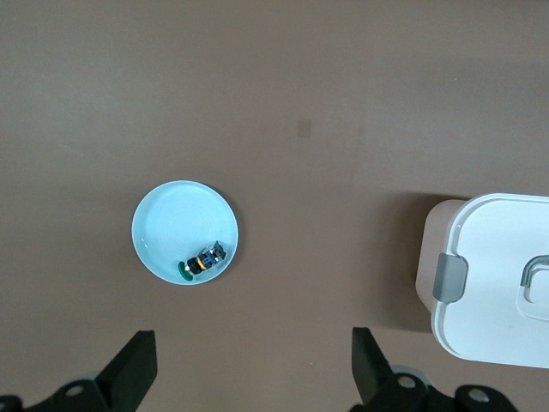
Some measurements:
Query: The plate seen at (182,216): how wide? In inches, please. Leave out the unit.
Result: 7.2
